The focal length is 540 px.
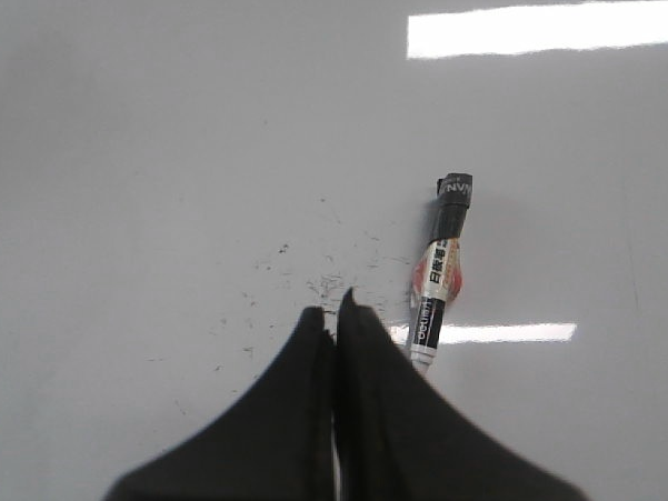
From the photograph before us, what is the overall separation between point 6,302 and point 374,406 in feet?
1.15

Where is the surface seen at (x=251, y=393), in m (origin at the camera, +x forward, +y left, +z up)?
(0.086, 0.013, -0.022)

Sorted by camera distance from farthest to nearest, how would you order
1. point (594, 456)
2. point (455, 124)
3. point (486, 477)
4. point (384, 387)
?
point (455, 124) → point (594, 456) → point (384, 387) → point (486, 477)

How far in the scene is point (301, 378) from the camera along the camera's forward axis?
0.09m

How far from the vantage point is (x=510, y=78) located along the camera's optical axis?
1.227 feet

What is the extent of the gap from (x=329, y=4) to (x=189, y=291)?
0.23 metres

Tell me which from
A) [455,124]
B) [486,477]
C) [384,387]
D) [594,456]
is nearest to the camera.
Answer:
[486,477]

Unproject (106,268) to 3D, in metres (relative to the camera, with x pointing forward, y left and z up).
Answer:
(0.358, 0.147, -0.011)

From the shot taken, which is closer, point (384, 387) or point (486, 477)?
point (486, 477)

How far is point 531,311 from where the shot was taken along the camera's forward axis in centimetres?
33.9

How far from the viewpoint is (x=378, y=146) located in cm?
36.7

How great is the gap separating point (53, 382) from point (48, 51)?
236 mm

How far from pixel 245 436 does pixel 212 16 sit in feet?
1.27

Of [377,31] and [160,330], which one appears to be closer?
[160,330]

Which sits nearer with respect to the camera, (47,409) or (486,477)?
(486,477)

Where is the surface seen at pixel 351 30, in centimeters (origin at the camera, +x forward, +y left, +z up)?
(38.8, -1.3, 15.9)

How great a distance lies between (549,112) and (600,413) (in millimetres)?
194

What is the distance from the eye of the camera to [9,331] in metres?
0.35

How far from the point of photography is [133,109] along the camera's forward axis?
1.257 feet

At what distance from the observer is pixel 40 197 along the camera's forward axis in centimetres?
37.2

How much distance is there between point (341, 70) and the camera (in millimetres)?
381

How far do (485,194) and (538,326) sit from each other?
0.09 metres

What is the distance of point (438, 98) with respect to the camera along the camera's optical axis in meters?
0.37
